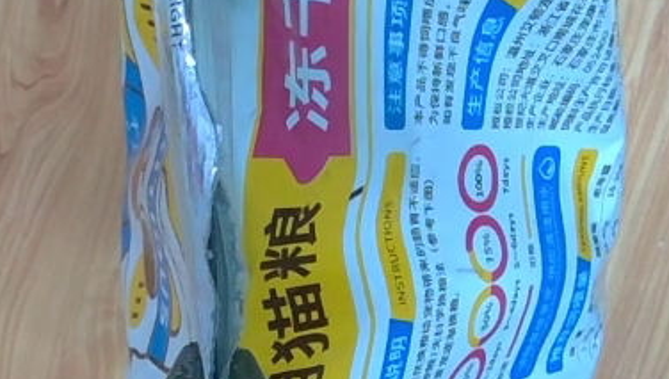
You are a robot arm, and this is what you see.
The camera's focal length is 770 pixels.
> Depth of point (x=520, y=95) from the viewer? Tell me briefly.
Looks like 8.5 in.
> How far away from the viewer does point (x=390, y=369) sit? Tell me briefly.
About 7.2 in.
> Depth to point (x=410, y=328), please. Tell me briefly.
Looks like 7.3 in.
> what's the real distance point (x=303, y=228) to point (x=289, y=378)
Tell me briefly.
roughly 1.2 in
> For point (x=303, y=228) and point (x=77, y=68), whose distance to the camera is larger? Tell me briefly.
Point (x=77, y=68) is further away.
